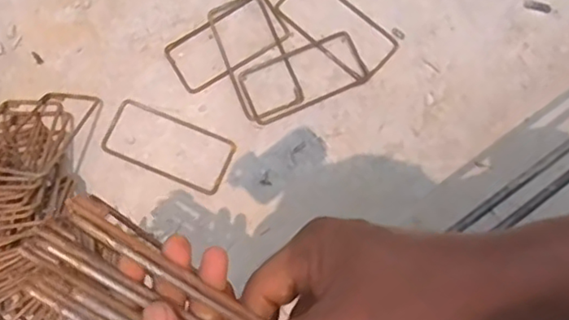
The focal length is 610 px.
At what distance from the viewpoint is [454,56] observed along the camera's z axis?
822mm

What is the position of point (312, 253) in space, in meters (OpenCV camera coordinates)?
(0.014, 0.047, 0.309)

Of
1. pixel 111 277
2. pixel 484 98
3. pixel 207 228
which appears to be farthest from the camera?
pixel 484 98

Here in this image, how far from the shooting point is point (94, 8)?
774mm

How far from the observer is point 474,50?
82.5 centimetres

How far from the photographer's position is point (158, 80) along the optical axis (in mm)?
760

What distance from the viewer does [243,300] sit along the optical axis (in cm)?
32.1

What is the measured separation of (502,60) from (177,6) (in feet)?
1.408

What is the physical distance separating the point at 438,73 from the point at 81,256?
0.615 metres

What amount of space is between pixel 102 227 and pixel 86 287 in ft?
0.102

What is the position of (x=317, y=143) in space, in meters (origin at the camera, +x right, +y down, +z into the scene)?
(0.039, -0.020, 0.770)

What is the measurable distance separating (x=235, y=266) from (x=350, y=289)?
44.4cm

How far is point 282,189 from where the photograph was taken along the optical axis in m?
0.754

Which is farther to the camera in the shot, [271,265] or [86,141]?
[86,141]

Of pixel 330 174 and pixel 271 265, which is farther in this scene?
pixel 330 174

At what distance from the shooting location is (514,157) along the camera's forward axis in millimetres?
803

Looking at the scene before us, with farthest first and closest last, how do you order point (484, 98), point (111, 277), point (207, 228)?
point (484, 98), point (207, 228), point (111, 277)

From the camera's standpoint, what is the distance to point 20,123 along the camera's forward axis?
0.723 m

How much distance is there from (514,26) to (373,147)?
251mm

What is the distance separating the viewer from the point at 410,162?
781mm

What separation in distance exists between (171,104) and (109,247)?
46.9 cm

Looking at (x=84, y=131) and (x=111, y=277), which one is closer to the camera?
(x=111, y=277)

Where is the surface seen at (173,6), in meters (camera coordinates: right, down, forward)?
(-0.145, -0.202, 0.786)
